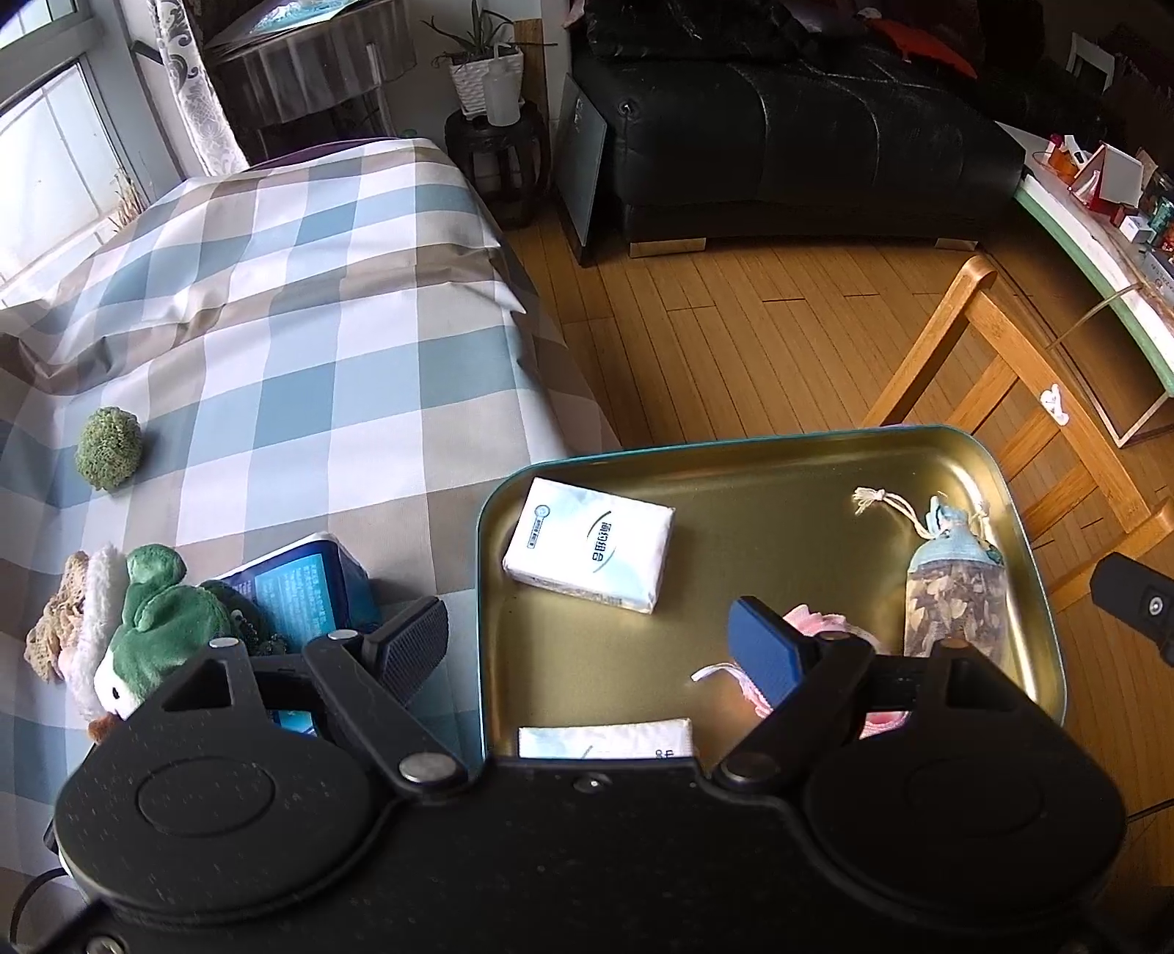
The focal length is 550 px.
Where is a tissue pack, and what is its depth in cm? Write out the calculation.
Position in the image: (590, 544)
Endpoints: (515, 525), (663, 562)
Span in the image = sqrt((663 - 515)**2 + (562 - 525)**2) = 153 px
True span ~ 7.0 cm
Distance from the camera = focal length * true span / span in the image = 550 * 7.0 / 153 = 25.2 cm
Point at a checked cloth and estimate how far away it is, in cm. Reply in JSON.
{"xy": [307, 352], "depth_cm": 34.9}
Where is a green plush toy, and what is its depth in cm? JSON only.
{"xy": [147, 624], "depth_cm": 14.2}
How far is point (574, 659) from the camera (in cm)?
24.5
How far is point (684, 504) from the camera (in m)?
0.28
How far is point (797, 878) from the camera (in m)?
0.04
